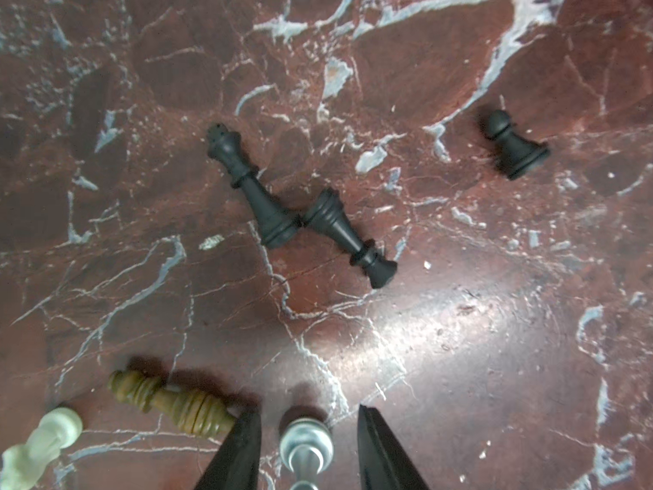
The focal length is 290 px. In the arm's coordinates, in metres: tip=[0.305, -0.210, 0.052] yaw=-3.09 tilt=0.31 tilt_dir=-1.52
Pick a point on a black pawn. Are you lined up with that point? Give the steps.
Black pawn: pixel (514, 145)
Going straight down, the gripper lands at: (308, 360)
Gap right in the image ≈ 0.075 m
Gap up in the image ≈ 0.085 m
Image right, in the arm's axes = (cos(yaw), sin(yaw)) = (cos(-3.09), sin(-3.09)) = (-0.999, -0.052)
Image up, in the arm's axes = (-sin(yaw), cos(yaw)) = (0.052, -0.999)
Move = gap right × image right + gap up × image up = 0.075 × (-0.999, -0.052) + 0.085 × (0.052, -0.999) = (-0.071, -0.089) m
Target = tip + move = (0.305, -0.210) + (-0.071, -0.089) = (0.234, -0.299) m
Length of the move = √((-0.071)² + (-0.089)²) = 0.114 m
Lined up (within 0.02 m)? 0.114 ≥ 0.02, so no
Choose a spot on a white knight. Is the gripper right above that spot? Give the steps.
White knight: pixel (40, 446)
Going straight down, the gripper lands at: (308, 360)
Gap right in the image ≈ -0.117 m
Gap up in the image ≈ -0.030 m
Image right, in the arm's axes = (cos(yaw), sin(yaw)) = (cos(-3.09), sin(-3.09)) = (-0.999, -0.052)
Image up, in the arm's axes = (-sin(yaw), cos(yaw)) = (0.052, -0.999)
Move = gap right × image right + gap up × image up = -0.117 × (-0.999, -0.052) + (-0.030) × (0.052, -0.999) = (0.115, 0.036) m
Target = tip + move = (0.305, -0.210) + (0.115, 0.036) = (0.420, -0.174) m
Length of the move = √(0.115² + 0.036²) = 0.121 m
Lined up (within 0.02 m)? 0.121 ≥ 0.02, so no
